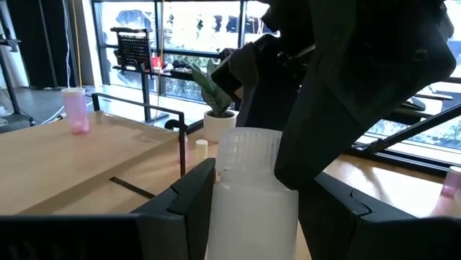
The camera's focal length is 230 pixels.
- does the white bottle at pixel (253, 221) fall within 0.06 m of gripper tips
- yes
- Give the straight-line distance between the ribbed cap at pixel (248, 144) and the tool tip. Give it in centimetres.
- 2.5 cm
